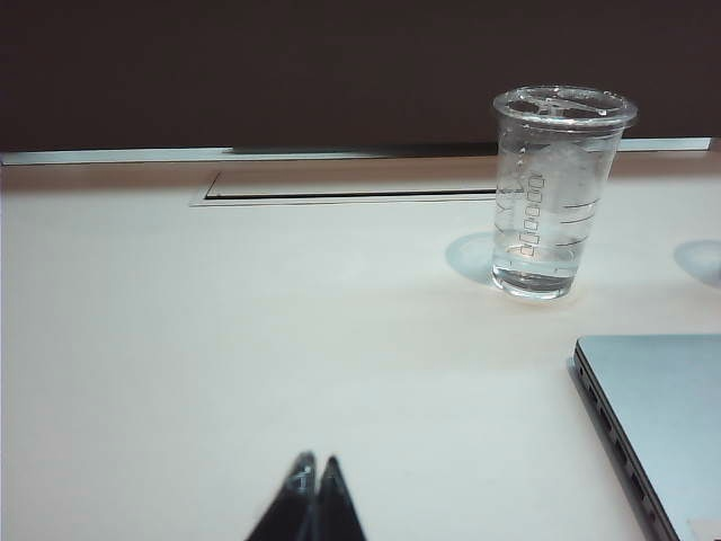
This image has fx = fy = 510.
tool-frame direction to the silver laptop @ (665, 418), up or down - down
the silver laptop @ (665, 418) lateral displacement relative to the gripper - 6.5 inches to the right
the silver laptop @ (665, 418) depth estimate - 10.8 inches
